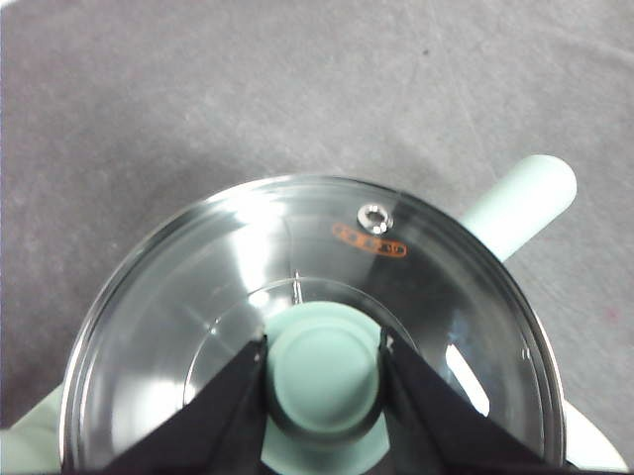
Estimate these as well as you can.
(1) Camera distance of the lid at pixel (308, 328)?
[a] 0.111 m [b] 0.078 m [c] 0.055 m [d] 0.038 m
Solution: [a] 0.111 m
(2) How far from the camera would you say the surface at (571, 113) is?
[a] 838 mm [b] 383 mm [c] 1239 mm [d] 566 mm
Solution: [b] 383 mm
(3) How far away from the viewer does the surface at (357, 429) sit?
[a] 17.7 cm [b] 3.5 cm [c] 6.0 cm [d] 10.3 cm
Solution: [d] 10.3 cm
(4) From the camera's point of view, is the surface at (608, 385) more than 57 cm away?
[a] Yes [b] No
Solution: [b] No
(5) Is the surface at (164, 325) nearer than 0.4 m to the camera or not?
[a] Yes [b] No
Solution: [a] Yes
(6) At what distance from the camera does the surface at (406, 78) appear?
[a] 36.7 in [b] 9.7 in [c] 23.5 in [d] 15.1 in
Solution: [d] 15.1 in
